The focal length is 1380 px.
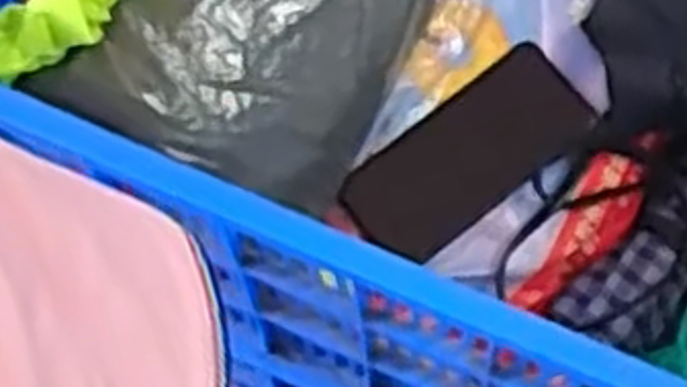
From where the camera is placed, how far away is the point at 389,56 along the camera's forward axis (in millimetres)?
895

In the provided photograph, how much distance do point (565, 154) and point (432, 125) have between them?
89mm

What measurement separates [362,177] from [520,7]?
156mm

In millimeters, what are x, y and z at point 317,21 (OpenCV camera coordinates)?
(-15, -107, 859)

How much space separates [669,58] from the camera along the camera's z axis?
87.4 cm

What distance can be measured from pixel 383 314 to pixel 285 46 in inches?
6.99

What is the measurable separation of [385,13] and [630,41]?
0.529 feet

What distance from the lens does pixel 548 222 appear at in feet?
2.873

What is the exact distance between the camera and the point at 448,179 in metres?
0.907

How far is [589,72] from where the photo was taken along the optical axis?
0.914m

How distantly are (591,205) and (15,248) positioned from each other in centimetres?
65.3

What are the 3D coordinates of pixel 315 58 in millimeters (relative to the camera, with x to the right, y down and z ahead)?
(-17, -84, 862)

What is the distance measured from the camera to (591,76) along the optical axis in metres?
0.914

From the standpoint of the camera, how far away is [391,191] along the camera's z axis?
0.909 metres

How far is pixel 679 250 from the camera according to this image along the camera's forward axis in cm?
90.2

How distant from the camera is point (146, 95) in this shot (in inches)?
32.83

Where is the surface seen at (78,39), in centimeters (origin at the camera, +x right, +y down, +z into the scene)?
(-15.0, -8.8, 80.4)

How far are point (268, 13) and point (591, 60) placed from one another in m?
0.223
